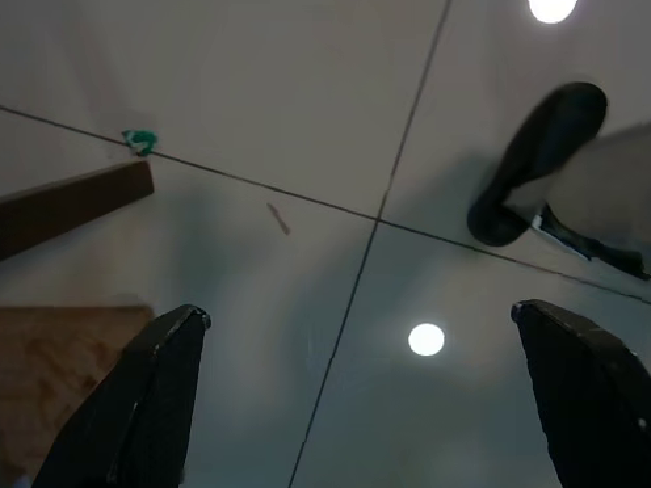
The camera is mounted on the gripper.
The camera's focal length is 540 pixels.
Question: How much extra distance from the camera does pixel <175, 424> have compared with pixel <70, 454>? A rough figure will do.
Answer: 0.02 m

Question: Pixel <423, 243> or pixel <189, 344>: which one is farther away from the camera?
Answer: pixel <423, 243>

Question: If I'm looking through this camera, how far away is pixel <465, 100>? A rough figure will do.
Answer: 0.59 m

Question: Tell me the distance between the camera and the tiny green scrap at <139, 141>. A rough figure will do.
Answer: 0.63 m

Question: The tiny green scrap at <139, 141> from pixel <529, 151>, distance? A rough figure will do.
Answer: 0.43 m

